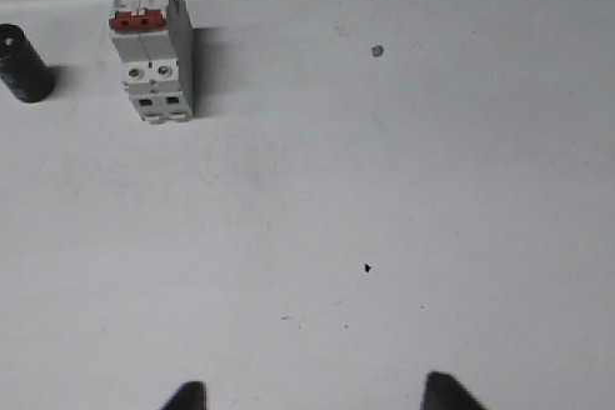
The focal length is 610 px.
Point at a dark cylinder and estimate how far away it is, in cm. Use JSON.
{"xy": [6, 49], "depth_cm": 39.2}
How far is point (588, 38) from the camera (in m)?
0.44
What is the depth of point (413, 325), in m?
0.36
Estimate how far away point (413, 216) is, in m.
0.39
